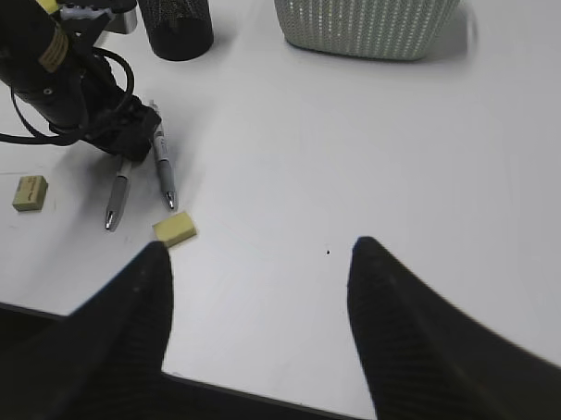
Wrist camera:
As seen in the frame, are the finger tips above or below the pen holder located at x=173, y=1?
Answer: Below
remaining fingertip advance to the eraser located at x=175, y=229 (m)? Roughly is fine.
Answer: 0.22 metres
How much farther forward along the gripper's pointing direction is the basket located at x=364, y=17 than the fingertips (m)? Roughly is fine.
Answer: 0.37 metres
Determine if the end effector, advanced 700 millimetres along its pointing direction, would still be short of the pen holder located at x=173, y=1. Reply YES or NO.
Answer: NO
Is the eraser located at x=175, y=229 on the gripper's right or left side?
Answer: Left
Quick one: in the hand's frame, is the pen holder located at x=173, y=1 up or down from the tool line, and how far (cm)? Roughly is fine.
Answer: 5 centimetres up
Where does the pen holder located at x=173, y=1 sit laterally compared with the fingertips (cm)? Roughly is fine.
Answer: 8 centimetres to the left
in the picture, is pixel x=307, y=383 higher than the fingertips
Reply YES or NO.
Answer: NO
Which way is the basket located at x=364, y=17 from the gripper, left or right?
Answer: Right
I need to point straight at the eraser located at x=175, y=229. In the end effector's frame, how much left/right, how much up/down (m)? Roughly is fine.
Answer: 0.07 metres to the left, 0.11 metres down
